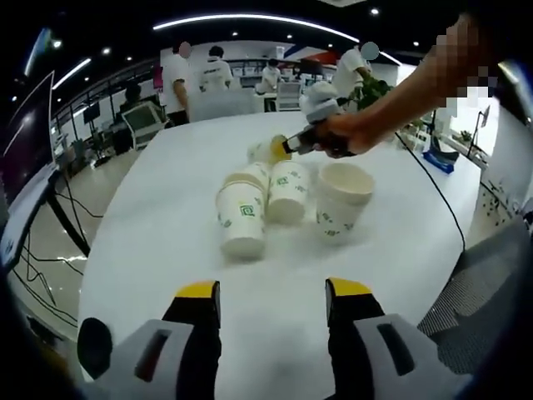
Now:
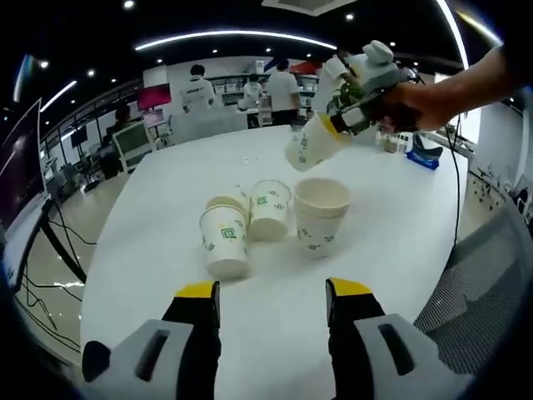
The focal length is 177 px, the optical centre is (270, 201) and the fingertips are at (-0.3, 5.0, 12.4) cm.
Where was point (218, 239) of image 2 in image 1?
[236, 216]
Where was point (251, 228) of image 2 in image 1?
[270, 208]
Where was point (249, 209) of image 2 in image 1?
[268, 188]
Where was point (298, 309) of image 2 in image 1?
[311, 296]
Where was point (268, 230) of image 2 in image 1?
[287, 211]
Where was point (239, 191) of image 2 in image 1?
[259, 169]
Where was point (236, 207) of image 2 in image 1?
[257, 184]
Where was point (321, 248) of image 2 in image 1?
[340, 235]
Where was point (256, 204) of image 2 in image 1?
[276, 184]
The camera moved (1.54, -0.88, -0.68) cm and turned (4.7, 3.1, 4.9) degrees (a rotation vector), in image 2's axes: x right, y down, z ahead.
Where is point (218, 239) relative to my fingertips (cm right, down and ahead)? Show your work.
Same point in image 1: (236, 216)
Lens distortion: too large to triangulate
Estimated depth ≈ 20.9 cm
Right of the camera ≈ -6.4 cm
Down from the camera ≈ 4.7 cm
From the fingertips = (right, down, depth) - fingertips = (-6.4, 4.7, 20.9) - (-0.3, 5.0, 12.4) = (-6.1, -0.3, 8.5) cm
Between the fingers? no
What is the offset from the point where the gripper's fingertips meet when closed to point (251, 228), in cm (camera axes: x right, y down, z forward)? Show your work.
Same point in image 1: (270, 208)
Lens distortion: too large to triangulate
Estimated depth ≈ 26.7 cm
Right of the camera = (x - centre x) · depth / focal length = (251 - 270) · 26.7 / 177 = -2.9 cm
Down from the camera = (y - centre y) · depth / focal length = (228 - 201) · 26.7 / 177 = 4.1 cm
From the fingertips = (right, down, depth) - fingertips = (-2.9, 4.1, 26.7) - (-0.3, 5.0, 12.4) = (-2.6, -0.9, 14.3) cm
Between the fingers? no
